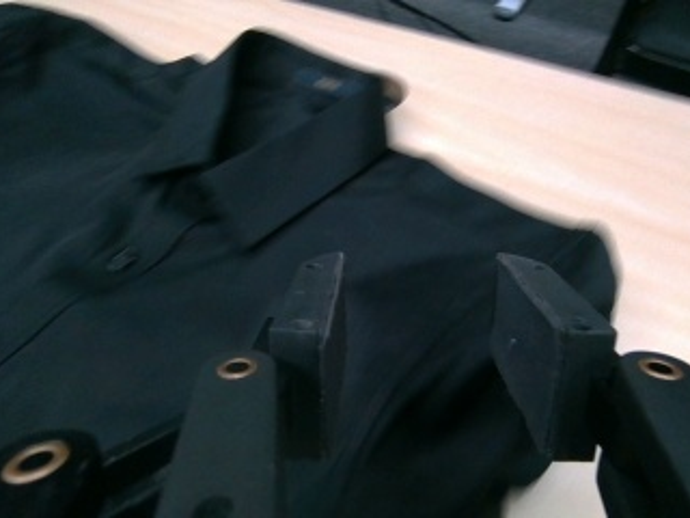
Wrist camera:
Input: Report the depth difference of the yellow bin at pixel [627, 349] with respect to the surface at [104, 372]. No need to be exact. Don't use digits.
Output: Can't see any yellow bin
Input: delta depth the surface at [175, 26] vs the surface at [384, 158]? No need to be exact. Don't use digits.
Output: Eleven centimetres
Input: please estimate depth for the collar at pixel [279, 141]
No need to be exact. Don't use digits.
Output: Twenty-six centimetres
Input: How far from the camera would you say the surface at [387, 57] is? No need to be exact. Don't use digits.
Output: Thirty-six centimetres
